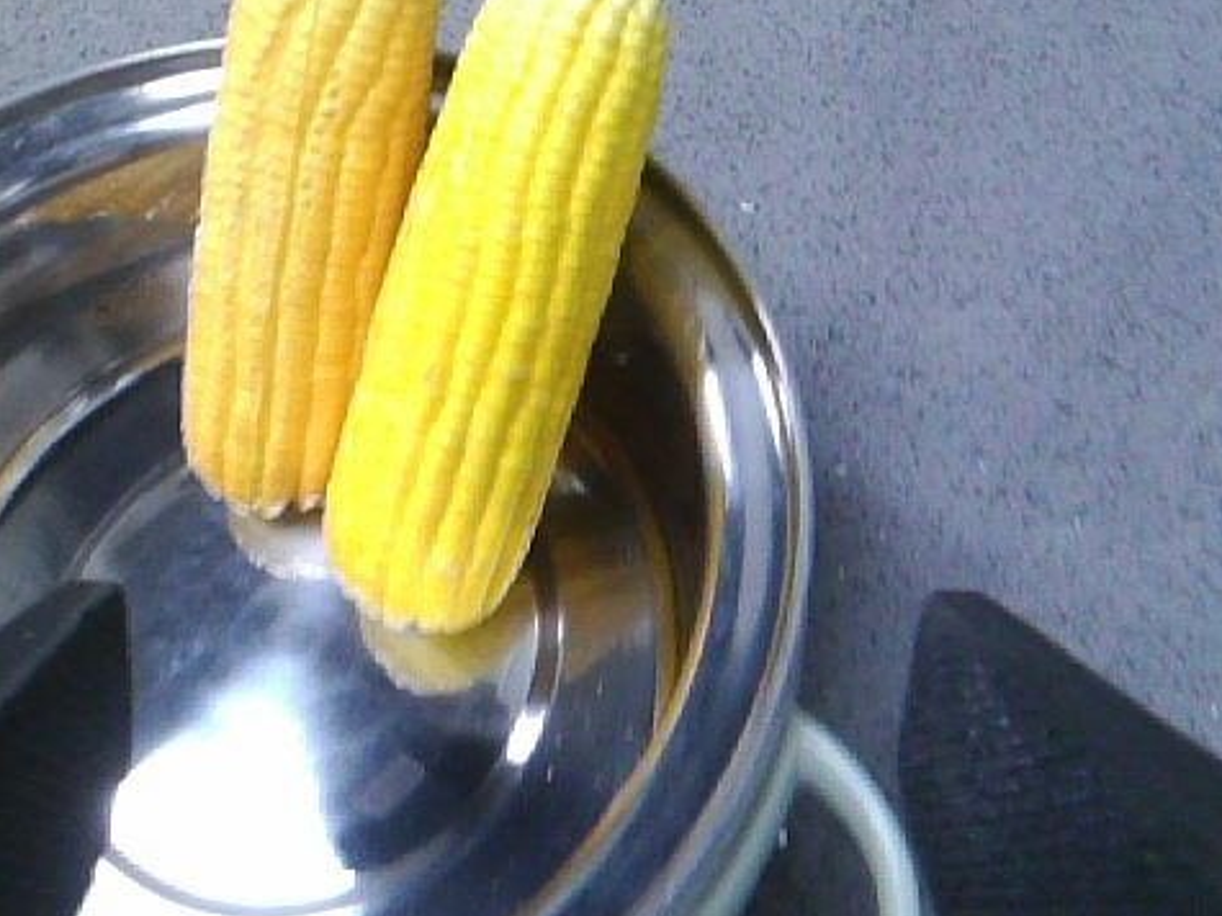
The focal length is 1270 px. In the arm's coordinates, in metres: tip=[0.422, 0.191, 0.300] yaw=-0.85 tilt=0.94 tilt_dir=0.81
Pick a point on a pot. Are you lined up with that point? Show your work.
Pot: at (520, 814)
Spot straight below the gripper: (592, 899)
Error right in the picture: about -0.021 m
Error up in the picture: about 0.034 m
Picture right, in the arm's axes = (cos(yaw), sin(yaw)) = (cos(-0.85), sin(-0.85)) = (0.660, -0.751)
Picture up, in the arm's axes = (-sin(yaw), cos(yaw)) = (0.751, 0.660)
Move = error right * picture right + error up * picture up = -0.021 * (0.660, -0.751) + 0.034 * (0.751, 0.660) = (0.012, 0.038) m
Target = tip + move = (0.422, 0.191) + (0.012, 0.038) = (0.434, 0.229) m
Length of the move = sqrt(0.012^2 + 0.038^2) = 0.040 m
Lined up (within 0.02 m)? 0.040 >= 0.02, so no
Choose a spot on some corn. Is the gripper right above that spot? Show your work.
Corn: at (526, 183)
Spot straight below the gripper: (592, 899)
Error right in the picture: about -0.009 m
Error up in the picture: about 0.125 m
Picture right, in the arm's axes = (cos(yaw), sin(yaw)) = (cos(-0.85), sin(-0.85)) = (0.660, -0.751)
Picture up, in the arm's axes = (-sin(yaw), cos(yaw)) = (0.751, 0.660)
Move = error right * picture right + error up * picture up = -0.009 * (0.660, -0.751) + 0.125 * (0.751, 0.660) = (0.088, 0.089) m
Target = tip + move = (0.422, 0.191) + (0.088, 0.089) = (0.510, 0.280) m
Length of the move = sqrt(0.088^2 + 0.089^2) = 0.125 m
Lined up (within 0.02 m)? 0.125 >= 0.02, so no
